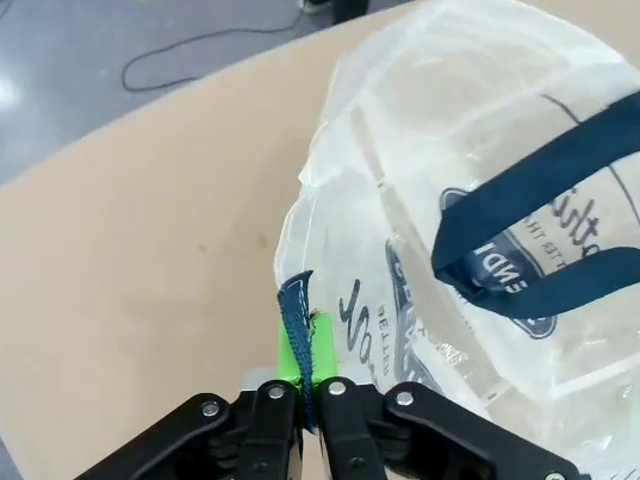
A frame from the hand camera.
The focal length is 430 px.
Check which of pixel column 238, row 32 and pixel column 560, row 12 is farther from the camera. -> pixel column 238, row 32
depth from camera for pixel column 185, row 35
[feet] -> 4.6
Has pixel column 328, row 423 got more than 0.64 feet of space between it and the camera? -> nope
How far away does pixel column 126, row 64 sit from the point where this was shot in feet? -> 4.5
